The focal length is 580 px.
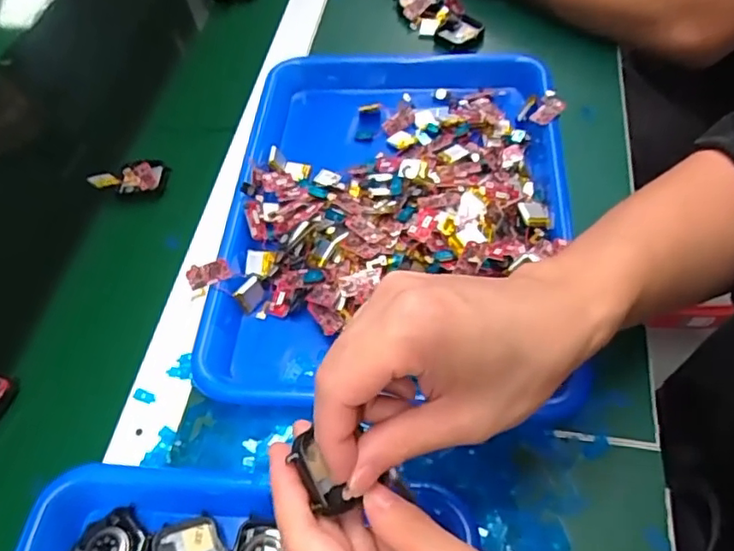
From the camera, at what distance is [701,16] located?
18.99 inches

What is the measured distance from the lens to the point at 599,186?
0.655 metres

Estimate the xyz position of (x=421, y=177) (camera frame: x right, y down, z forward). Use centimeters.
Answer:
(4.2, -7.5, 44.7)

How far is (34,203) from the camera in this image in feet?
3.862

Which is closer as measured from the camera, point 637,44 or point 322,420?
point 322,420

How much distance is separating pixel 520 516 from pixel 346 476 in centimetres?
14.6

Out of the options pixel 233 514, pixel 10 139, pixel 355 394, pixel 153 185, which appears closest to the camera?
pixel 355 394

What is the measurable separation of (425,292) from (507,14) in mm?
481

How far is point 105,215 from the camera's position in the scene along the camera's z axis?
47.5 cm

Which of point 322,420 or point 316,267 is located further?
point 316,267

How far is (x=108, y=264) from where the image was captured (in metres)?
0.454

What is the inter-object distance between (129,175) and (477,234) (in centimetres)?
30.6

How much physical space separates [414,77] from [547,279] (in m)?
0.312

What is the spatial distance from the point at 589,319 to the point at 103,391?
0.346 meters

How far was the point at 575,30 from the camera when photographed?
56.1 centimetres

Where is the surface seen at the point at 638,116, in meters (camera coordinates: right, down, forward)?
(0.331, -0.194, 0.708)

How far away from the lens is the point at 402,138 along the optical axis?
485 millimetres

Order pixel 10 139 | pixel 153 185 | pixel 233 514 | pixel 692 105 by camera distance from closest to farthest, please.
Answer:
pixel 233 514 → pixel 153 185 → pixel 692 105 → pixel 10 139

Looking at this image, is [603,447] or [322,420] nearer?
[322,420]

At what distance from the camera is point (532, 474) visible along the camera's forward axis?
0.349 metres

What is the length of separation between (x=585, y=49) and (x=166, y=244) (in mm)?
439

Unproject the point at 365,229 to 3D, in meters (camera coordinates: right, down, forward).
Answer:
(-0.001, -0.032, 0.404)

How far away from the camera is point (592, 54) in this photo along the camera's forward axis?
0.574 meters
